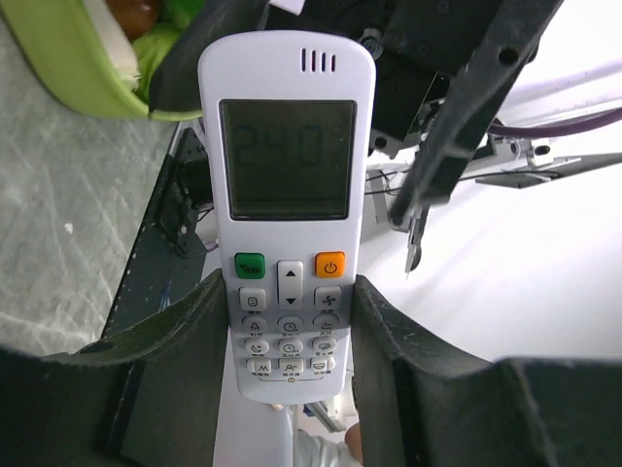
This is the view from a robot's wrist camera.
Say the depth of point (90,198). 13.9 in
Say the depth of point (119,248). 14.8 in
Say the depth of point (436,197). 6.6 in
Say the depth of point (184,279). 18.7 in
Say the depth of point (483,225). 45.2 in
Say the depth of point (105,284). 13.8 in
